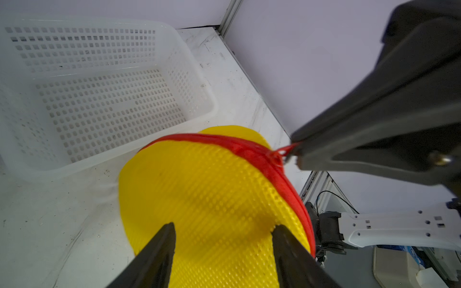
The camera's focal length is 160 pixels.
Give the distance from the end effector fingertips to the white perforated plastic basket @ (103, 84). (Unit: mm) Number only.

450

